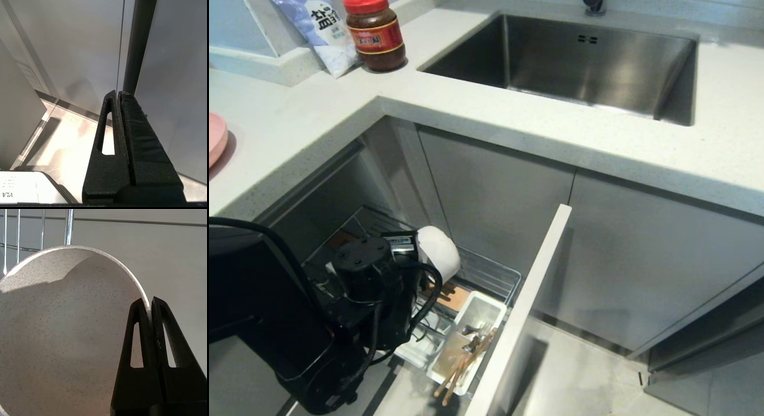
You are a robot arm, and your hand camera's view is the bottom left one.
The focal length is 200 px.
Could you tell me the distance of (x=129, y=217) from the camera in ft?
0.933

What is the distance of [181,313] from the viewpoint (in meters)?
0.265

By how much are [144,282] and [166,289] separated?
0.107 ft

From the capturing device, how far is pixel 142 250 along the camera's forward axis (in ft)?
0.918

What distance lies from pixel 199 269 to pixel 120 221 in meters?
0.133

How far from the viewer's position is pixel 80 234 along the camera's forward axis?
32.3 cm

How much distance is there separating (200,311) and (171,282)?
56 mm

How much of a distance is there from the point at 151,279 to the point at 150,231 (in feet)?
0.219

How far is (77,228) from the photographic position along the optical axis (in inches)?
12.81

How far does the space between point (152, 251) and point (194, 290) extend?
0.263ft

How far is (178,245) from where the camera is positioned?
0.258m

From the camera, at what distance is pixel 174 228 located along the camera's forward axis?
25.8 cm

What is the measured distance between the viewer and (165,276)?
0.269m

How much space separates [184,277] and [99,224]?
15.2cm

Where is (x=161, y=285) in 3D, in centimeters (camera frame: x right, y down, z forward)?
(8.1, -3.8, 27.2)

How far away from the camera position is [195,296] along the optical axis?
255mm

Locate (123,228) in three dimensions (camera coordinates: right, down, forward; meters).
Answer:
(0.029, -0.123, 0.291)

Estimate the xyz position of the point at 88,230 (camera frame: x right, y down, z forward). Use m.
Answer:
(-0.022, -0.128, 0.316)
